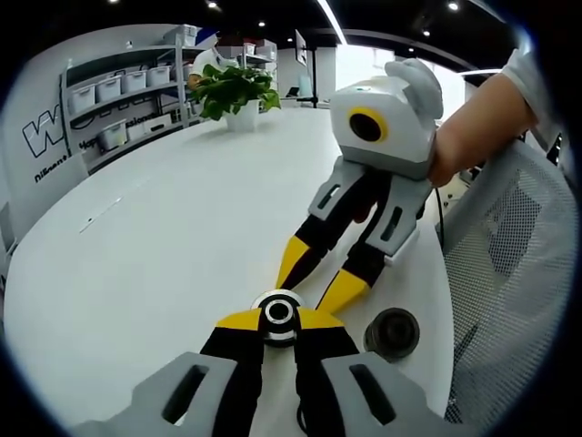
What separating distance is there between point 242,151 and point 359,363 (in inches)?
19.43

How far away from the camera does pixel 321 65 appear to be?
12.764 ft

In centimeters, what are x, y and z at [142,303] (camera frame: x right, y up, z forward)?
(-13.8, -8.0, 13.5)

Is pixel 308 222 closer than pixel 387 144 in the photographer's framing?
No

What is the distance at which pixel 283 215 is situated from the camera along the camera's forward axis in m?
0.24

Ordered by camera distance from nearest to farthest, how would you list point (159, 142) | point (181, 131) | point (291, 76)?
point (159, 142) → point (181, 131) → point (291, 76)

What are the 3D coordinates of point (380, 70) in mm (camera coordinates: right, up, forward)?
(2465, 3886, 3388)

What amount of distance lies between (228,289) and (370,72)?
563.3cm

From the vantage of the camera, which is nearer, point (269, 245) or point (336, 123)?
point (336, 123)

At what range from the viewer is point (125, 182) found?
1.234ft

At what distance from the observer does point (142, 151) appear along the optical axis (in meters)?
0.66

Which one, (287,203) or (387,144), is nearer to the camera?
(387,144)

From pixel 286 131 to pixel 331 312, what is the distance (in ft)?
2.18

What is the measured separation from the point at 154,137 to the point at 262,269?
2.76 m

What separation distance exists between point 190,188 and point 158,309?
230mm

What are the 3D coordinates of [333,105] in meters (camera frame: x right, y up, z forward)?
(0.033, 0.079, 0.112)

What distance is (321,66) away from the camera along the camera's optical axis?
3.92 m

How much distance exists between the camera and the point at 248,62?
2979mm

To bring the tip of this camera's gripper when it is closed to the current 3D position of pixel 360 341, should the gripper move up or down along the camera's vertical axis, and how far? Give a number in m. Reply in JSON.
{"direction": "down", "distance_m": 0.032}

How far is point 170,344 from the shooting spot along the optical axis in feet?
0.36

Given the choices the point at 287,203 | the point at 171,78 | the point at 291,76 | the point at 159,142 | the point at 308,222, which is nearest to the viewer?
the point at 308,222

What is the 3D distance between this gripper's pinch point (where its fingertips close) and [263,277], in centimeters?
5.8

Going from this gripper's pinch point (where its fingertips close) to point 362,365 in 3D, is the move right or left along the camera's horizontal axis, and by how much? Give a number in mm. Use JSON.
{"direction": "right", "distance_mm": 24}

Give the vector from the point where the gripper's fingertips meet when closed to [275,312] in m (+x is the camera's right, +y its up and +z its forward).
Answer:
(-0.010, -0.006, 0.009)

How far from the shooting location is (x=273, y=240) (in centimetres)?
20.6

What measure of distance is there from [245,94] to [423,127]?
2.228 ft

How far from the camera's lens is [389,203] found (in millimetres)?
122
